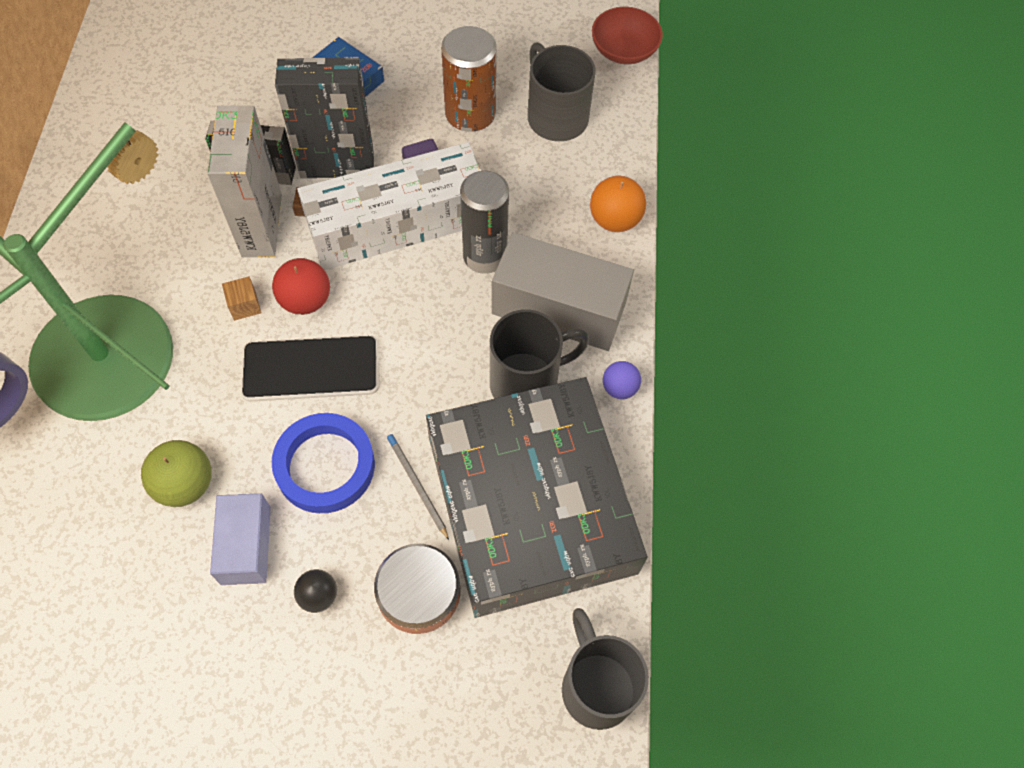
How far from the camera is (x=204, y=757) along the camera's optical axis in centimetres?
91.8

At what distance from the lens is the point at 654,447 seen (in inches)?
78.30

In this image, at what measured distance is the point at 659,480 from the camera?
1958 mm

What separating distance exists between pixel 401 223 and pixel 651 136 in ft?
1.180

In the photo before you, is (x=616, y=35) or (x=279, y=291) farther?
(x=616, y=35)

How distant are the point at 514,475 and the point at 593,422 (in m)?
0.101

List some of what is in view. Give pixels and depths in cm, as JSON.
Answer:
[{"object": "can", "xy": [469, 78], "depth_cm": 116.2}]

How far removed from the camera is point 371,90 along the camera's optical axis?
1.275 m

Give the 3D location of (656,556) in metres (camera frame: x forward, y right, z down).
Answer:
(1.889, 0.280, 0.335)

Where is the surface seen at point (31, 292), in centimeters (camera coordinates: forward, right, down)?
(113.5, -56.0, -10.7)

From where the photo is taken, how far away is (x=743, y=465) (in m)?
1.976

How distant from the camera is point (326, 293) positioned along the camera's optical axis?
43.47 inches

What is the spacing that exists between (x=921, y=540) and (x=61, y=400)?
5.183 ft

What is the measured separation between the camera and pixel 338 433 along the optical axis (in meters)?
1.058

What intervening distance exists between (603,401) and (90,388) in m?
0.565

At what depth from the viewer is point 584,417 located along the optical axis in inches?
39.72

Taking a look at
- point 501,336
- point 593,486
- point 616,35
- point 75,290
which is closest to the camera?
point 593,486

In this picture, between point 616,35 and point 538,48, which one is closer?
point 538,48
